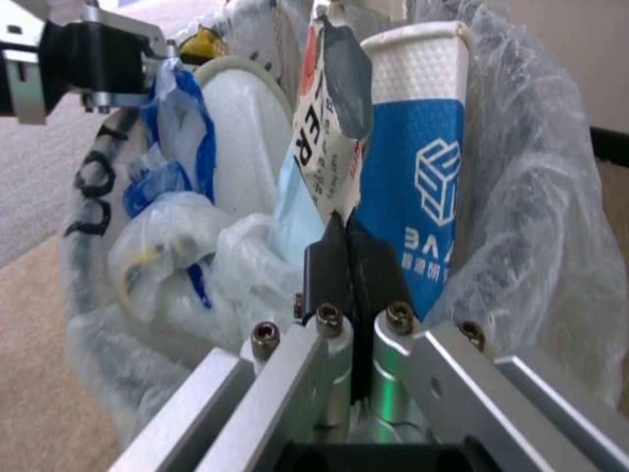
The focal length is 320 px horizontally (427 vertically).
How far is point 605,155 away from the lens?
0.67 m

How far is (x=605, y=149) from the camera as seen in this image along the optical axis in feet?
2.17

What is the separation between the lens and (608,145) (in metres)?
0.66

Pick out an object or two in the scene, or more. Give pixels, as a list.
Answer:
- blue-white paper cup (416, 164)
- red-white printed wrapper (327, 132)

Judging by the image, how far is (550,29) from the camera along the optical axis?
0.65 metres

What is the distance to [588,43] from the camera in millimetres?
620
